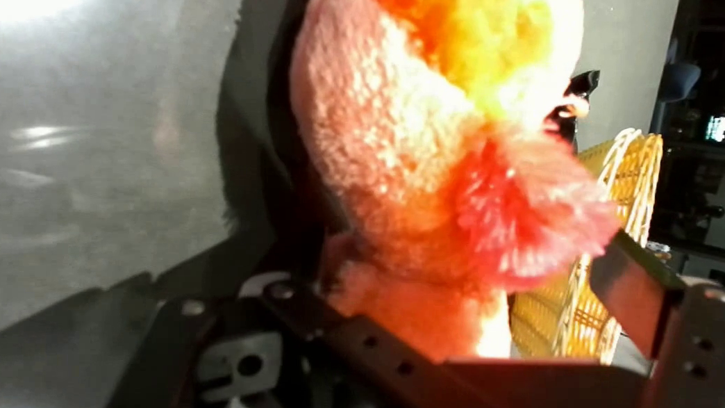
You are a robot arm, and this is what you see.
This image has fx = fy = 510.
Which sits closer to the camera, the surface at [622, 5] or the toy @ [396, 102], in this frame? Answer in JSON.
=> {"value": "toy @ [396, 102]"}
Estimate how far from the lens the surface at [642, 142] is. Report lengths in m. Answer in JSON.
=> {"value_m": 0.365}
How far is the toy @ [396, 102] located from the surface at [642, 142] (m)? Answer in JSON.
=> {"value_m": 0.310}
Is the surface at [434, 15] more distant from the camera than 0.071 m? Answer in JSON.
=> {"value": true}
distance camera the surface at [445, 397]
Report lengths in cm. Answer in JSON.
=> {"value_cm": 7.7}
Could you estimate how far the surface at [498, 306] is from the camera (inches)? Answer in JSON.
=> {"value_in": 5.4}
